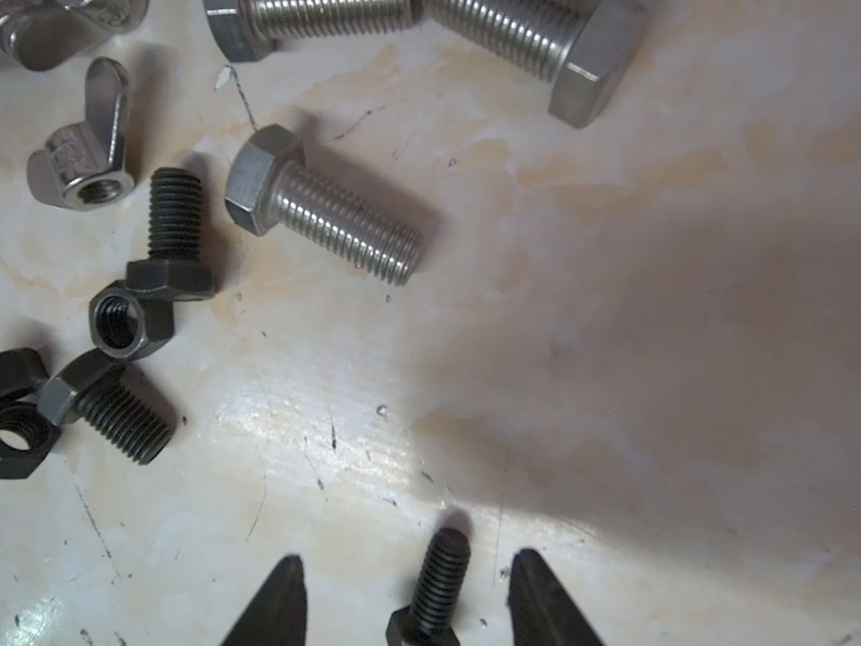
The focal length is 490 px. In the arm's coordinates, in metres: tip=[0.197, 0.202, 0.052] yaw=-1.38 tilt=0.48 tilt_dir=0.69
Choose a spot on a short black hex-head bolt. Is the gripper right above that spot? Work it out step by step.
Short black hex-head bolt: at (427, 610)
Where the gripper would land: (452, 493)
Offset right in the picture ≈ -0.005 m
Offset up in the picture ≈ -0.027 m
Picture right, in the arm's axes = (cos(yaw), sin(yaw)) = (cos(-1.38), sin(-1.38)) = (0.190, -0.982)
Picture up, in the arm's axes = (-sin(yaw), cos(yaw)) = (0.982, 0.190)
Move = offset right * picture right + offset up * picture up = -0.005 * (0.190, -0.982) + (-0.027) * (0.982, 0.190) = (-0.027, 0.000) m
Target = tip + move = (0.197, 0.202) + (-0.027, 0.000) = (0.170, 0.202) m
Distance to move = sqrt((-0.027)^2 + 0.000^2) = 0.027 m
Lined up (within 0.02 m)? 0.027 >= 0.02, so no
